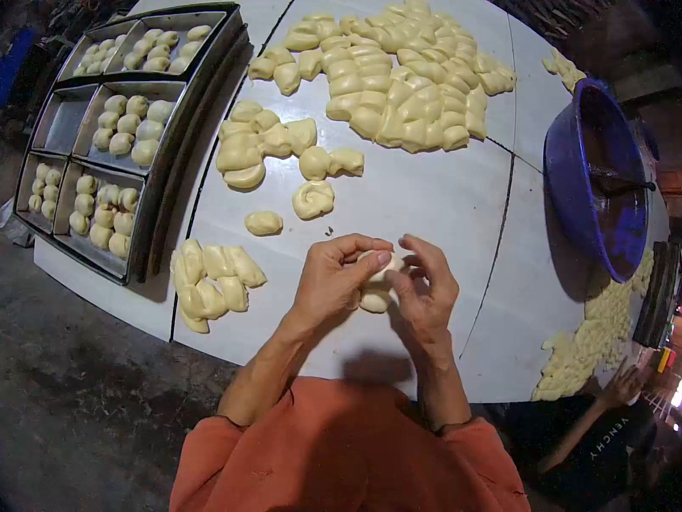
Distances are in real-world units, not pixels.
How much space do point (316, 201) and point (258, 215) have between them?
0.272ft

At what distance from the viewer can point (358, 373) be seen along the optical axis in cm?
39.0

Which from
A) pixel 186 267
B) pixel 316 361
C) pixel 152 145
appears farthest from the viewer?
pixel 316 361

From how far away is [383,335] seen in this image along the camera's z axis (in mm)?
393

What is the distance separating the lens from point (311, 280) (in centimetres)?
27.5

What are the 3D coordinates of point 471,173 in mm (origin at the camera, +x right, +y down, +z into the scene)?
(225, -141, 394)

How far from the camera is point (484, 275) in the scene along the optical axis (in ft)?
1.330

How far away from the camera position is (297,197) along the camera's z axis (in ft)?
1.169

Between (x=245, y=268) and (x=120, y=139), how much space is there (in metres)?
0.294

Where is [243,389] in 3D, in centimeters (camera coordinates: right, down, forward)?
(-12.1, 16.9, 28.4)

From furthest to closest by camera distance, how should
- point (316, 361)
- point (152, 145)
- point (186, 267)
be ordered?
point (316, 361), point (186, 267), point (152, 145)

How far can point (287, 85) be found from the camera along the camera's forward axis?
13.17 inches

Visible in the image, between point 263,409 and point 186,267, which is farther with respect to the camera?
point 186,267

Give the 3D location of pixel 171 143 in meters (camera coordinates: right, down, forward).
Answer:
(-0.221, -0.150, 0.269)

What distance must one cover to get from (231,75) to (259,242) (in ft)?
0.959

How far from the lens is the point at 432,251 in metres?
0.272

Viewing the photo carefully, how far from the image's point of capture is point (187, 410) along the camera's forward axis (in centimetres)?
54.9

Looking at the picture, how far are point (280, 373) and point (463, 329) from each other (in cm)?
31.2

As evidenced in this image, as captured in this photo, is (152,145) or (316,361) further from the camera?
(316,361)

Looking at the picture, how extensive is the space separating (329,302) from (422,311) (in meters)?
0.105

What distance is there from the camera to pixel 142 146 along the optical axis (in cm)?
25.9

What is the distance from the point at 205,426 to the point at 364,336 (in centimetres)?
26.7

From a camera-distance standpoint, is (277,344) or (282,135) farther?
(282,135)
